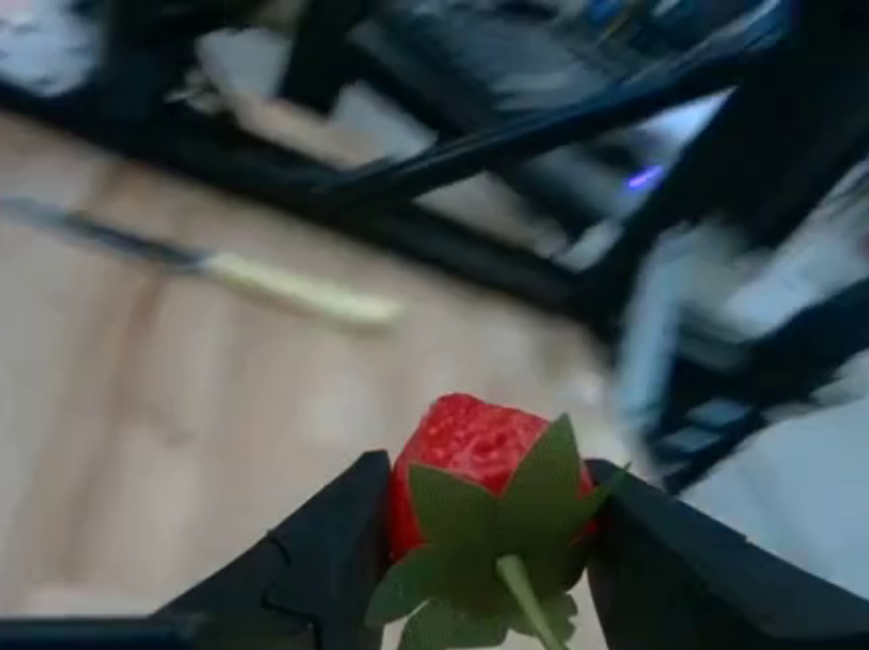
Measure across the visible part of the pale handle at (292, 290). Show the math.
True span ≈ 11.2 cm
Edges: (205, 265), (396, 320)
Apparent span = √((396 - 205)² + (320 - 265)²) = 199 px
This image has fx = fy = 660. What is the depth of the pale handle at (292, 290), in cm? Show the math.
Depth = focal length × true span / apparent span = 660 × 11.2 / 199 = 37.1 cm
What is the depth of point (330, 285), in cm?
40.7
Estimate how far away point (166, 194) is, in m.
0.39
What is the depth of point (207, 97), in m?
0.45
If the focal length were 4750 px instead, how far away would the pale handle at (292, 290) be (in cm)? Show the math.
Depth = focal length × true span / apparent span = 4750 × 11.2 / 199 = 267.3 cm
